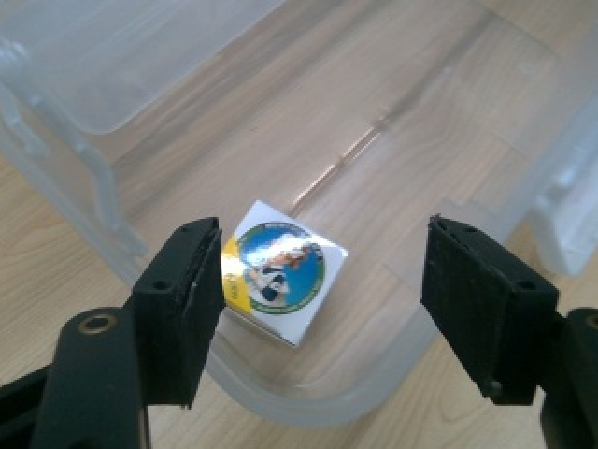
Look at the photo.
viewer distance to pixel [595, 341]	63 mm.
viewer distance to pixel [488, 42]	300 mm.
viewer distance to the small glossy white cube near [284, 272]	158 mm.
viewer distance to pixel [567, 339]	67 mm.
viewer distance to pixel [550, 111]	282 mm.
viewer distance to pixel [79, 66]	262 mm.
